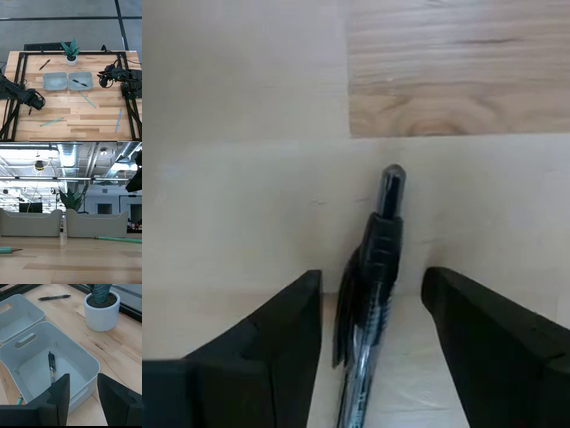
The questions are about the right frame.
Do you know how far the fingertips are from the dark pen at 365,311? 0.9 centimetres
